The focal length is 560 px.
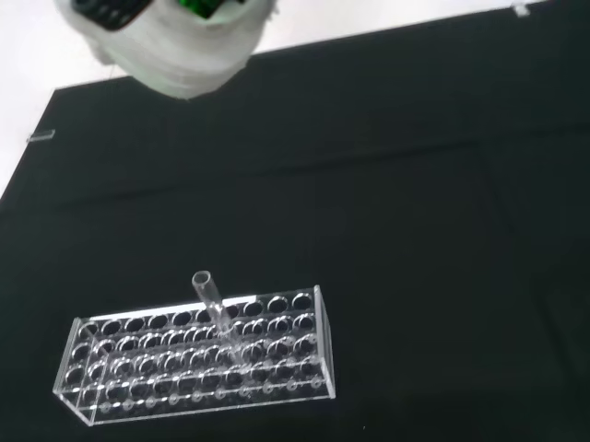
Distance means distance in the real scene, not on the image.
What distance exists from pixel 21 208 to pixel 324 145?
17.41 inches

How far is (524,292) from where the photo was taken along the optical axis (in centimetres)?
57.7

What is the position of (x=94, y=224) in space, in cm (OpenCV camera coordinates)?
(-27.4, 0.3, 76.4)

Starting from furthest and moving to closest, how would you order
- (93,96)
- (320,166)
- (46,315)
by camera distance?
(93,96) → (320,166) → (46,315)

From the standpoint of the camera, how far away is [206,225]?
0.725 metres

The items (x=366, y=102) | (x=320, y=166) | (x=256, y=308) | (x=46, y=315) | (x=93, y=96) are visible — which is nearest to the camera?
(x=256, y=308)

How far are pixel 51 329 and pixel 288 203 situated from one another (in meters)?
0.317

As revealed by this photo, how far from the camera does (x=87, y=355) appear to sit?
0.544 meters

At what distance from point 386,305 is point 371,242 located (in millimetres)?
90

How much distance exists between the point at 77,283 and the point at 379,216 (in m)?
0.376

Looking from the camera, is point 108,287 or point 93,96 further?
point 93,96

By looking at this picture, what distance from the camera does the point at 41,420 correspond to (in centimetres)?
56.9

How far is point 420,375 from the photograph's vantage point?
1.750ft

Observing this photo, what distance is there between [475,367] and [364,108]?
44.5 centimetres

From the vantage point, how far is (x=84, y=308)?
2.177 ft

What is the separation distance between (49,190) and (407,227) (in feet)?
1.723

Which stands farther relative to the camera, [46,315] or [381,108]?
[381,108]

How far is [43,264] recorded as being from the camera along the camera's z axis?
0.726m

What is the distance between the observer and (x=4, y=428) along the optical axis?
570 mm

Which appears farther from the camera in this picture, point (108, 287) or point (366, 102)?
point (366, 102)

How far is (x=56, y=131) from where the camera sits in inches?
37.14

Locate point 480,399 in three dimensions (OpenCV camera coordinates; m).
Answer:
(0.163, 0.159, 0.508)

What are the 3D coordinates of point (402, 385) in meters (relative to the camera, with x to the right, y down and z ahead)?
(0.098, 0.154, 0.529)
